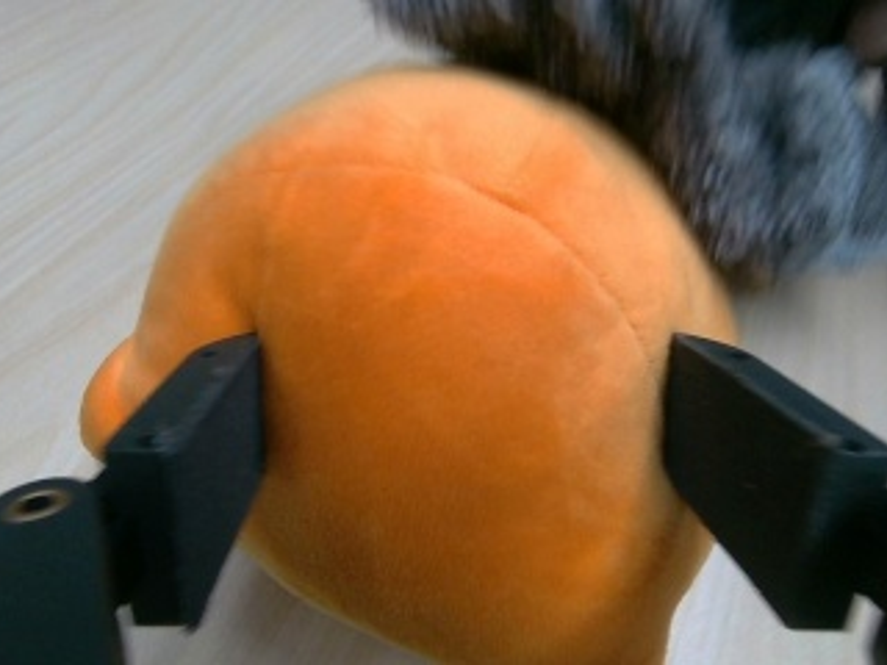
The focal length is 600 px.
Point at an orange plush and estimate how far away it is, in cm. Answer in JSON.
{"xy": [436, 236], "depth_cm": 8.2}
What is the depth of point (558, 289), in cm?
8.2
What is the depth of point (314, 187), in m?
0.088
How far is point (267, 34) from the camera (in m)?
0.339
